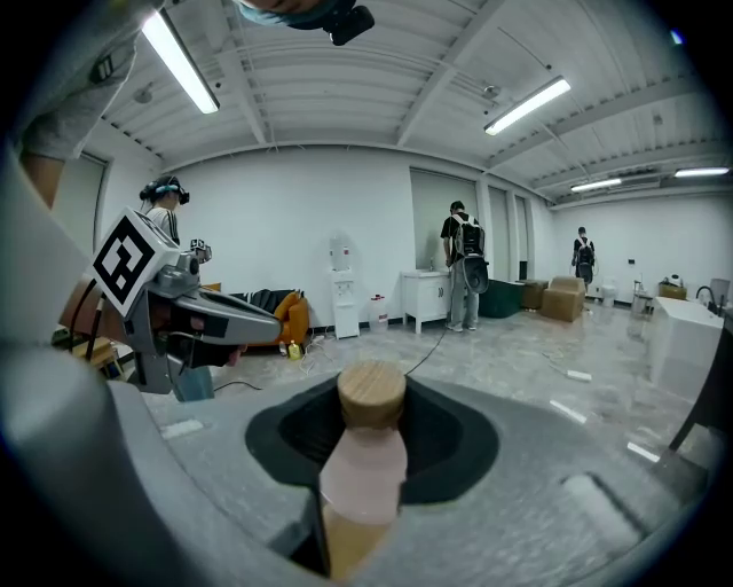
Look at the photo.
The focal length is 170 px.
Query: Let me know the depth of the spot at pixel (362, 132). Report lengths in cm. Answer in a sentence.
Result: The distance from the camera to the spot at pixel (362, 132) is 200.8 cm.
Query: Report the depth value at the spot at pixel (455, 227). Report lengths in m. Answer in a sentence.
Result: Seen from the camera, the spot at pixel (455, 227) lies at a depth of 2.006 m.
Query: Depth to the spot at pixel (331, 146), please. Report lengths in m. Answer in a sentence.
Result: From where the picture was taken, the spot at pixel (331, 146) is about 2.117 m away.
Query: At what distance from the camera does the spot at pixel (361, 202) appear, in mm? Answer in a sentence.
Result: Along the camera's viewing axis, the spot at pixel (361, 202) is 2317 mm out.
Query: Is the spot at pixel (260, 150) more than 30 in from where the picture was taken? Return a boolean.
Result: True
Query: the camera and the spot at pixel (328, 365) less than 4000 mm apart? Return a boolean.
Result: True
